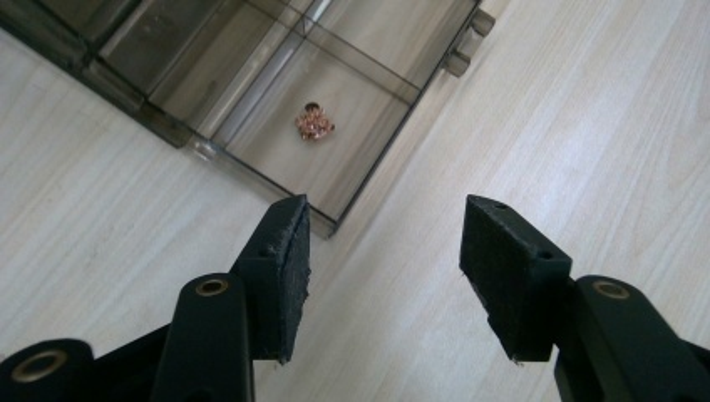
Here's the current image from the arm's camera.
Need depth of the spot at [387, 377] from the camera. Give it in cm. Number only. 16.3
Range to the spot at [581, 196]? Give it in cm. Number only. 18.1
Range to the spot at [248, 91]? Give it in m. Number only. 0.180
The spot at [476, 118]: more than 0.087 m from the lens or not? yes
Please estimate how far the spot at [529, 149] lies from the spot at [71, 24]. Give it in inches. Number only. 7.3
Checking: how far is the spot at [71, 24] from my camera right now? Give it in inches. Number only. 3.8
